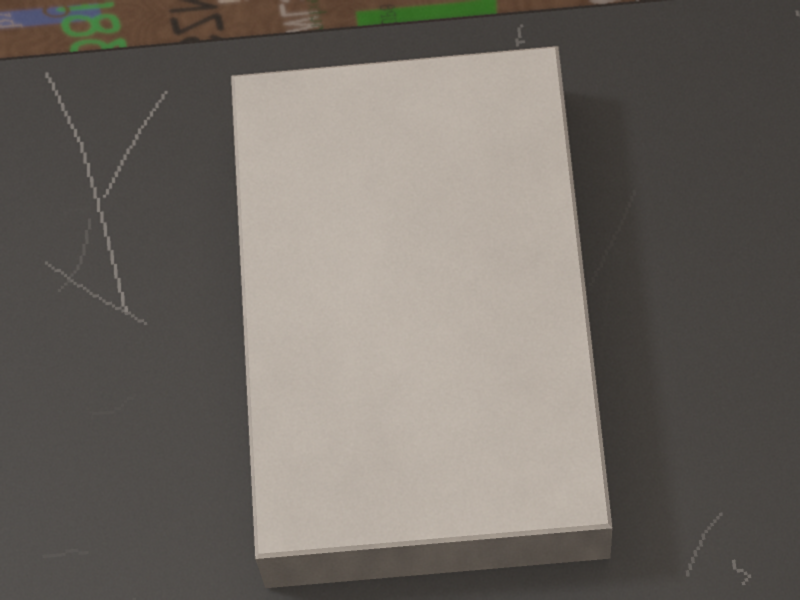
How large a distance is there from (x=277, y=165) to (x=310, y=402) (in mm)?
57

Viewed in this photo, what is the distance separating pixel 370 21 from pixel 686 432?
0.545m

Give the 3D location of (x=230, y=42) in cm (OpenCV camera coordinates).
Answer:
(-4.0, -6.0, 59.0)

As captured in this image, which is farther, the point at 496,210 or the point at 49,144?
the point at 49,144

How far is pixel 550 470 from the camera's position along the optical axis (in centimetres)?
51.9

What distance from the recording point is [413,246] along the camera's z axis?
1.776 ft

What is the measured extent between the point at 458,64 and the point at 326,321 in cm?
6.8

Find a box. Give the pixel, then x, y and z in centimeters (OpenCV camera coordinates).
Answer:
(415,320), at (0.3, 0.4, 53.4)

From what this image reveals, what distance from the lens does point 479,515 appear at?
1.691ft

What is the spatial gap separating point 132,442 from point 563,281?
0.101 metres

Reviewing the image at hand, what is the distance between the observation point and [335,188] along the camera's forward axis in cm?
54.8

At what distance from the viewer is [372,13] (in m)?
1.057

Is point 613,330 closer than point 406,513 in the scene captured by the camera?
No

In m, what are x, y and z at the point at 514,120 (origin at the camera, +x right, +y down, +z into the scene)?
(0.025, -0.040, 0.553)

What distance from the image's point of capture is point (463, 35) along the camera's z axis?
1.925 feet

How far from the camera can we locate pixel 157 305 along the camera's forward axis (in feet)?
1.846

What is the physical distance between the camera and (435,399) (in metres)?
0.527

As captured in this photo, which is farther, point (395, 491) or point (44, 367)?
point (44, 367)
